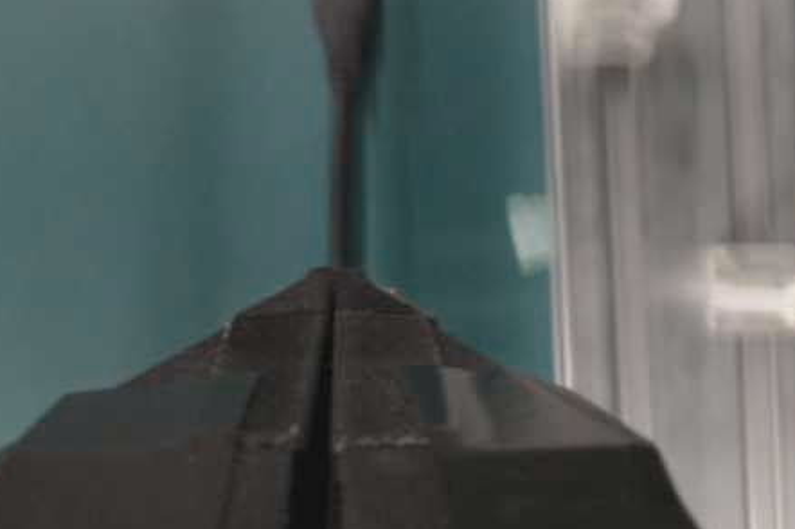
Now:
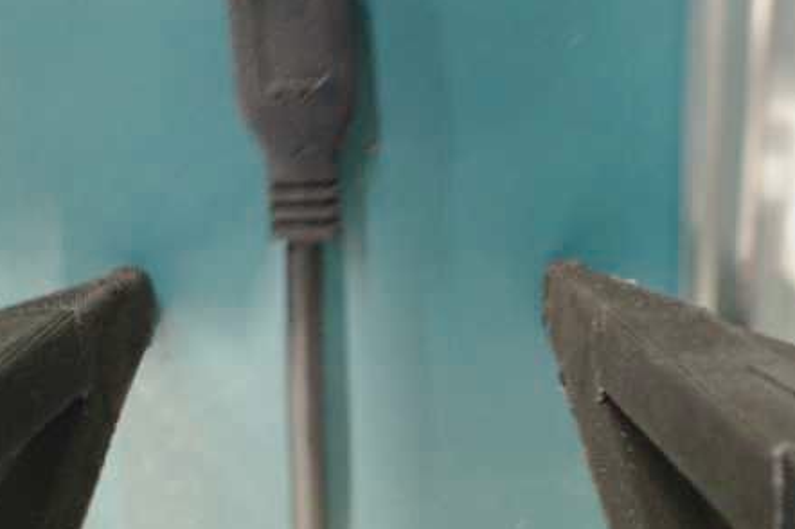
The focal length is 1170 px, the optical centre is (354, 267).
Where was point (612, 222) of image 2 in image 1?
[503, 80]
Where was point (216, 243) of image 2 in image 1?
[294, 95]
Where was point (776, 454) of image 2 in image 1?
on the gripper
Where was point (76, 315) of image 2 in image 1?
on the gripper
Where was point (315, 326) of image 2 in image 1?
[345, 138]
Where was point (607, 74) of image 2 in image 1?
[495, 1]
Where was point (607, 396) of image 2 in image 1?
on the gripper
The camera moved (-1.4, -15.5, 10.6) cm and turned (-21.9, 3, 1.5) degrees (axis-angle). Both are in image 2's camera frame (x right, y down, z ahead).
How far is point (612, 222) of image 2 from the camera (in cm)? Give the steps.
Same point in image 1: (503, 80)
Lens distortion: small
Without the rotation = (503, 80) rotated by (21.9, -3, -1.5) degrees = (446, -437)
Shift in y = -437 - 222 = -659 px
Pixels from centre = -437 - 267 = -704 px
Depth = (focal length * move down - pixels from centre * move ahead) / shift = (1170 * (-15.5) - (-704) * 10.6) / (-659) = (-18135 - (-7462.4)) / (-659) = -10672.6 / (-659) = 16.2 cm
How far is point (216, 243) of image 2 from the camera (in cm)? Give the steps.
Same point in image 1: (294, 95)
Lens distortion: small
Without the rotation = (294, 95) rotated by (21.9, -3, -1.5) degrees = (207, -415)
Shift in y = -415 - 243 = -658 px
Pixels from centre = -415 - 267 = -682 px
Depth = (focal length * move down - pixels from centre * move ahead) / shift = (1170 * (-15.5) - (-682) * 10.6) / (-658) = (-18135 - (-7229.2)) / (-658) = -10905.8 / (-658) = 16.6 cm
